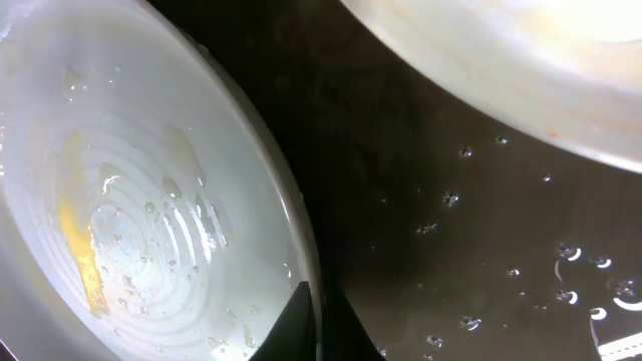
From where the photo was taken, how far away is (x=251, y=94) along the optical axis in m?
0.095

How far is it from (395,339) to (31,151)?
16.0cm

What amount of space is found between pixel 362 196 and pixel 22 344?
182 mm

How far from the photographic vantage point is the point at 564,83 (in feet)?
0.210

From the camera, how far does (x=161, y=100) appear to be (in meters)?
0.104

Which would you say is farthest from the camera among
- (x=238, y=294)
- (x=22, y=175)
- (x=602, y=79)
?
(x=22, y=175)

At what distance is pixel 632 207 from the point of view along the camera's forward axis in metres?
0.069

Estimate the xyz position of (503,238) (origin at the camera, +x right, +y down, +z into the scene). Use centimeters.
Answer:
(4.6, 1.5, 8.0)

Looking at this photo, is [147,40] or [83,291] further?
[83,291]

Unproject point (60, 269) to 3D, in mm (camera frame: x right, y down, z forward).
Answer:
(-120, 42, 150)

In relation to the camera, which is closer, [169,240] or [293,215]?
[293,215]

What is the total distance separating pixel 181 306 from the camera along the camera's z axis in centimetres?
12.6

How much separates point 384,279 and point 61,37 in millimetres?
136

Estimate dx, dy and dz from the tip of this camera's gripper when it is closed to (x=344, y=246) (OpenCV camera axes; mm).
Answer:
(8, -15, 3)

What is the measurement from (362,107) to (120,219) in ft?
0.335

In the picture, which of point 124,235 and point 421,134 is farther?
point 124,235

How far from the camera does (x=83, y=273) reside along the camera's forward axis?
0.471 ft

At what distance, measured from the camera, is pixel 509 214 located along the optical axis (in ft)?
0.257

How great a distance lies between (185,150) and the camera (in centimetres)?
10.6

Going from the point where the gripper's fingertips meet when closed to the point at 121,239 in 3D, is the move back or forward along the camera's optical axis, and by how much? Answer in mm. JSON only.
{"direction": "forward", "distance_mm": 32}

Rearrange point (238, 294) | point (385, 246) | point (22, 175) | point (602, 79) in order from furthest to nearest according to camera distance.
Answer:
point (22, 175) > point (238, 294) > point (385, 246) > point (602, 79)

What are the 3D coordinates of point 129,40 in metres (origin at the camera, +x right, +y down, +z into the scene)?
(-0.059, -0.044, 0.102)

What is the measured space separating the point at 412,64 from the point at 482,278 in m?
0.058

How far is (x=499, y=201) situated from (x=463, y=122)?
2.1 cm

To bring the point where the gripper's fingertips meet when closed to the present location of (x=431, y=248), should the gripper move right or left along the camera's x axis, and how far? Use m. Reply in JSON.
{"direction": "right", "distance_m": 0.031}

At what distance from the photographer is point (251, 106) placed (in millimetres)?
95

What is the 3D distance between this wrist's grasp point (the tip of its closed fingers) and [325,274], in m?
0.010
